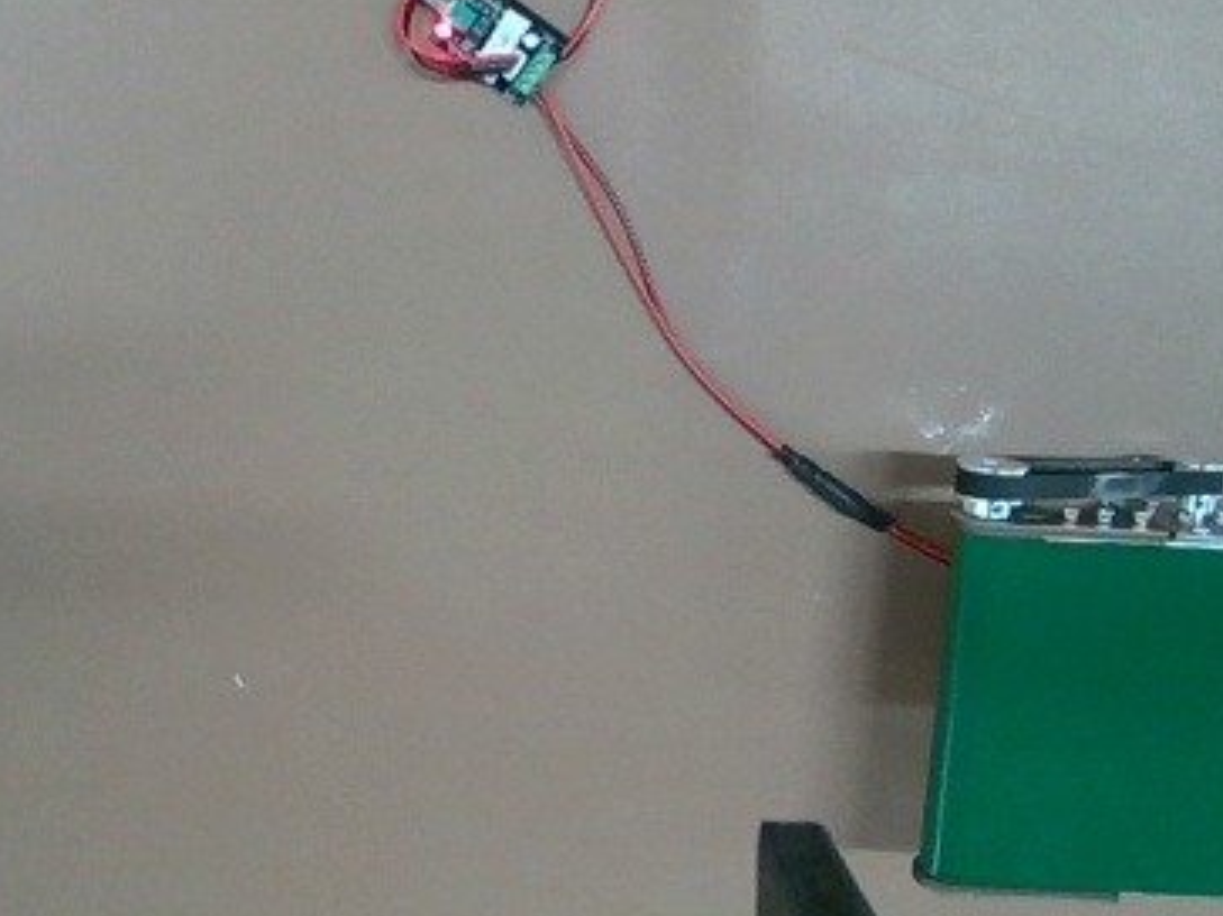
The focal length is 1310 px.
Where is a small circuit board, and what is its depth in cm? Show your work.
Location: (486, 28)
Endpoints: (451, 3), (548, 76)
Apparent size = sqrt((548 - 451)^2 + (76 - 3)^2) = 121 px
True size ≈ 5.0 cm
Distance from the camera = focal length * true size / apparent size = 1310 * 5.0 / 121 = 54.1 cm
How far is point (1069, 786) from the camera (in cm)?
53.0
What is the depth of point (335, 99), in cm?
56.0
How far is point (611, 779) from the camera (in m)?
0.604
